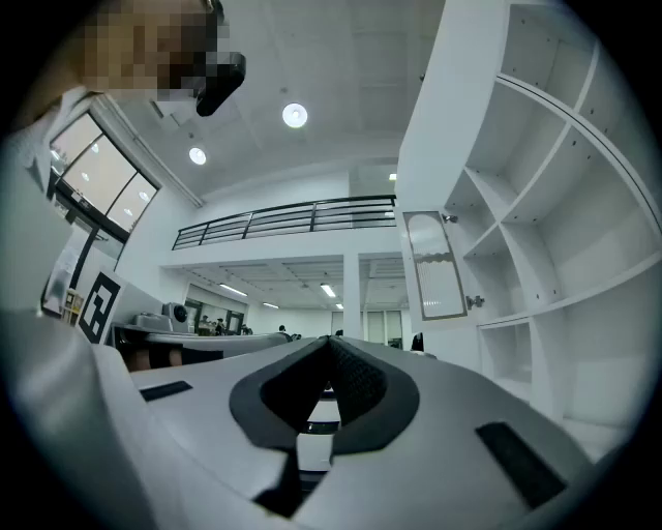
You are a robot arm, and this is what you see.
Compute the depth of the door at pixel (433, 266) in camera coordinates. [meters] 0.631 meters
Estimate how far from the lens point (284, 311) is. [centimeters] 583.7 centimeters
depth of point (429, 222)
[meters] 0.724 meters
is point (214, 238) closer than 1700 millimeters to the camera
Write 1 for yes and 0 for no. 0
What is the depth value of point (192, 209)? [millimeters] 3972 millimeters
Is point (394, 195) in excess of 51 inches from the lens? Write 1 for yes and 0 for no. 1
